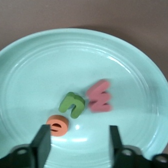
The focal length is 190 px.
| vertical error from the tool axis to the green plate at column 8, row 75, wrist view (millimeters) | up by 47 |
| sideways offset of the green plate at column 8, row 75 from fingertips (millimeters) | left by 73 |
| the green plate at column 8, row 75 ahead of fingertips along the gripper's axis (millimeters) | 33 |
